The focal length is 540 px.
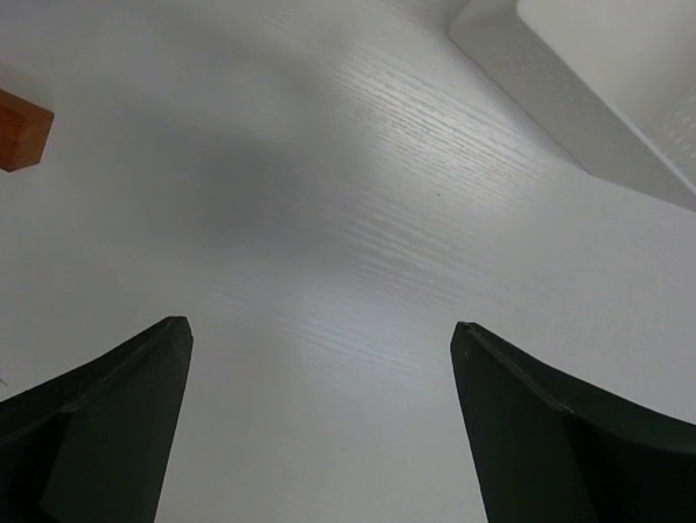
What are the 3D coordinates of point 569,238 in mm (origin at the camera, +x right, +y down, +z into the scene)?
(128, -13, 314)

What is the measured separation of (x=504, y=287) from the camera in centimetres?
32.2

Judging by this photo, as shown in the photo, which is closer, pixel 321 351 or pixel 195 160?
pixel 195 160

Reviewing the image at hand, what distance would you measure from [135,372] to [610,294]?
298 millimetres

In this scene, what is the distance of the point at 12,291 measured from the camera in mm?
303

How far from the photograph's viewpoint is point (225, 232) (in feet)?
0.984

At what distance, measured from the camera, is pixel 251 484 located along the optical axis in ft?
1.169

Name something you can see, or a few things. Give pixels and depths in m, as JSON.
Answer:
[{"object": "white tray", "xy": [644, 44], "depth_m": 0.281}]

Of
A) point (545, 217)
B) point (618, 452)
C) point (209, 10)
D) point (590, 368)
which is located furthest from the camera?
point (590, 368)

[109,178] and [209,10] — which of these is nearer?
[209,10]

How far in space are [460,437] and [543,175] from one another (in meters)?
0.175

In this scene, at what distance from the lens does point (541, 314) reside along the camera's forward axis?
1.080ft

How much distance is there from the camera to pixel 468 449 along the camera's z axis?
358 mm

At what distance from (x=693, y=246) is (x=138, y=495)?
0.330 metres

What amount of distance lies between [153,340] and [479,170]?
0.223 m

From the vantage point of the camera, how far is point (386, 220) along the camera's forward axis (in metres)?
0.304

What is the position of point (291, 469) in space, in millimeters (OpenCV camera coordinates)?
(-38, 137, 354)

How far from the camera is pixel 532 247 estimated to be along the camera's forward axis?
31.5 centimetres
